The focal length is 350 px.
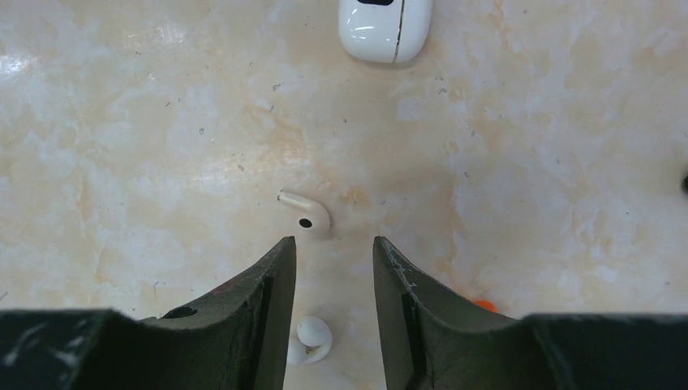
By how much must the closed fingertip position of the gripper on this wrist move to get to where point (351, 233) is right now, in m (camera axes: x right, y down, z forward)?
(0.008, -0.001, 0.040)

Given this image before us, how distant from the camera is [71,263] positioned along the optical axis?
0.614 ft

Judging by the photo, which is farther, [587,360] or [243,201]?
[243,201]

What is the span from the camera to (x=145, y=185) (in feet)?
0.612

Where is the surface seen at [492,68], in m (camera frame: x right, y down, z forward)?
(0.080, -0.069, 0.187)

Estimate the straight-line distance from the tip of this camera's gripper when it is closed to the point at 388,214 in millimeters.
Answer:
50

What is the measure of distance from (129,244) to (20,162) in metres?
0.072

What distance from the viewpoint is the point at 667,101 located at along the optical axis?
0.190 m

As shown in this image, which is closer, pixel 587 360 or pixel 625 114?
pixel 587 360

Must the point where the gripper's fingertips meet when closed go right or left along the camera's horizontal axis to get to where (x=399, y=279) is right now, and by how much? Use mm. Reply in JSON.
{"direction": "right", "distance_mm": 19}

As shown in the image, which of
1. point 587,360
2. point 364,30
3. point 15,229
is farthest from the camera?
point 15,229

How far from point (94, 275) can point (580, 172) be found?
0.887 feet

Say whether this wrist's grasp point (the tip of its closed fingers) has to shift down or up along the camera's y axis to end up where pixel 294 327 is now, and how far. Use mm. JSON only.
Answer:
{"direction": "down", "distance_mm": 50}

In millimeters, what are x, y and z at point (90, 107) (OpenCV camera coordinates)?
(-135, -48, 184)

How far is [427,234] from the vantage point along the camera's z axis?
0.624 ft

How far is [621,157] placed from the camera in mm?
190

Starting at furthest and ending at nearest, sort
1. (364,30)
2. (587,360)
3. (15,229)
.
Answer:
(15,229) > (364,30) > (587,360)

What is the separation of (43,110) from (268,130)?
0.120 m

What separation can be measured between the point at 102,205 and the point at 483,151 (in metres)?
0.207

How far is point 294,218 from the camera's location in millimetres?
188

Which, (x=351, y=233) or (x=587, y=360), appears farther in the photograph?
(x=351, y=233)

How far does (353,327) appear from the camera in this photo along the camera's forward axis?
0.191 meters

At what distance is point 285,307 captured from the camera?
11.6 centimetres

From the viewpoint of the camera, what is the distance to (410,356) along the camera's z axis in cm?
7.2

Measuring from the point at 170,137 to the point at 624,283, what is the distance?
0.261 meters

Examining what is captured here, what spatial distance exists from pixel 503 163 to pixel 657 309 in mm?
119

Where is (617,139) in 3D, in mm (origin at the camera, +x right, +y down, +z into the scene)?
(150, -32, 190)
